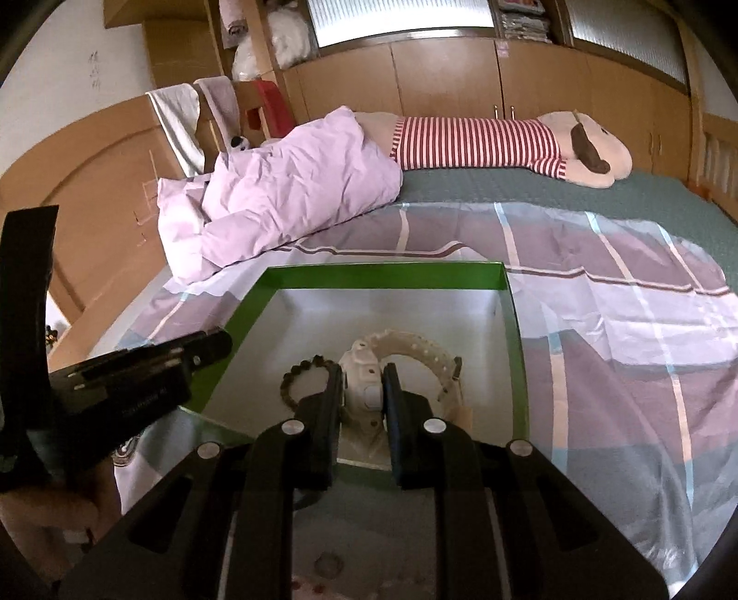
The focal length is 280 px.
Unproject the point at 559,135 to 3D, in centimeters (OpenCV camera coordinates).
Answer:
(57.1, -48.5, 58.3)

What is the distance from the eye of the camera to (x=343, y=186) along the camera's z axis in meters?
0.525

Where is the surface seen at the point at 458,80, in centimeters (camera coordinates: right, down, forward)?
(33.5, -78.8, 74.9)

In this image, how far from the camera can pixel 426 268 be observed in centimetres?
28.7

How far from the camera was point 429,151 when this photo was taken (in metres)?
0.745

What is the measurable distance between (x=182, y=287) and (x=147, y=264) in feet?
0.427

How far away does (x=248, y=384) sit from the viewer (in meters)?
0.283

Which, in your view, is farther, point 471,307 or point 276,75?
point 276,75

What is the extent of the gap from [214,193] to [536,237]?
2.111 ft

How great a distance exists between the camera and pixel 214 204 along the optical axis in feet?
1.733

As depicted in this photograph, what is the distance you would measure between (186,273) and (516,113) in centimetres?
114.3

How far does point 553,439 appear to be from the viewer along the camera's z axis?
0.181 m

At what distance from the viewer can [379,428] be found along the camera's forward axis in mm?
102

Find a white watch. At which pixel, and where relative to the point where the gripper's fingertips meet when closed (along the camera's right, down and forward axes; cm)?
(365, 383), offset (-0.1, -0.4, -1.9)

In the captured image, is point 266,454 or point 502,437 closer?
point 266,454

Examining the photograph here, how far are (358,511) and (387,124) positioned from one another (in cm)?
92.6

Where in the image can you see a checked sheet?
(623, 333)

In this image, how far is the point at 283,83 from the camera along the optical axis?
87.1cm

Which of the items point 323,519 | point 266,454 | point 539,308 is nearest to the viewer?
point 266,454
